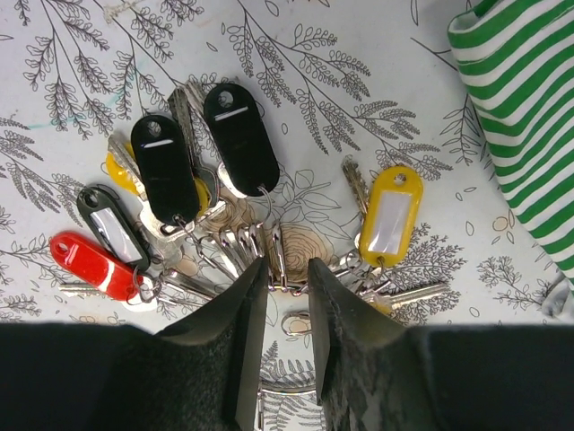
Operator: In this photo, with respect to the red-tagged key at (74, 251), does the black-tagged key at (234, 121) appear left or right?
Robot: Right.
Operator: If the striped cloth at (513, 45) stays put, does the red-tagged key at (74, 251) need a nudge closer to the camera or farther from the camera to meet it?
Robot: Closer.
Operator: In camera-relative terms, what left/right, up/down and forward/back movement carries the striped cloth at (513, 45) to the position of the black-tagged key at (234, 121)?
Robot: 8.7 centimetres left; 1.0 centimetres down; 4.3 centimetres forward.
